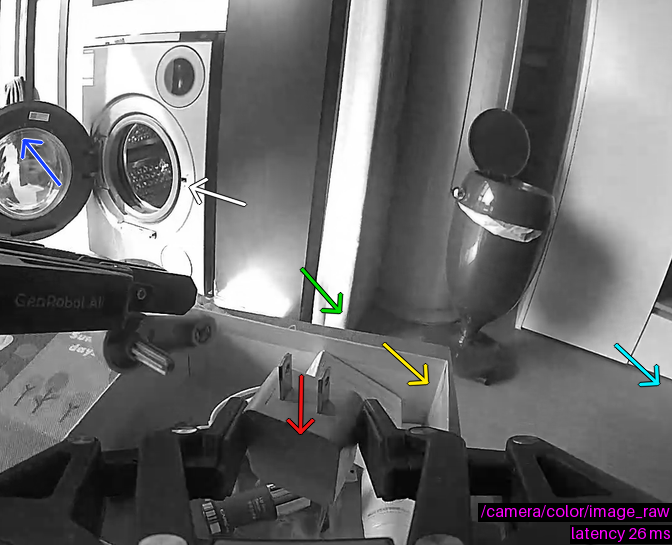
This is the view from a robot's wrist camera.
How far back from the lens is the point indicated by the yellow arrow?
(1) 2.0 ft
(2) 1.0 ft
(2)
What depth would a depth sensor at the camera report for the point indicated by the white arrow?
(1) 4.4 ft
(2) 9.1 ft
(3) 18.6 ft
(1)
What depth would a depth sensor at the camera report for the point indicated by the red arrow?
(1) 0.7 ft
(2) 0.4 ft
(2)
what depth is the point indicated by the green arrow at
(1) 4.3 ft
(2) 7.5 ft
(1)
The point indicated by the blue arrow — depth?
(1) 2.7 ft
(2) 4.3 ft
(2)
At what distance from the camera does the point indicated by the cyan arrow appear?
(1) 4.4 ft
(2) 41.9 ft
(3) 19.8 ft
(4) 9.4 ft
(1)
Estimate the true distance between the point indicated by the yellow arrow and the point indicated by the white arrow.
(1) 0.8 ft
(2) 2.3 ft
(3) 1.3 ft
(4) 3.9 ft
(4)
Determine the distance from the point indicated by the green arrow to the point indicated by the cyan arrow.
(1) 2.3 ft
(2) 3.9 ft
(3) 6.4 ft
(2)
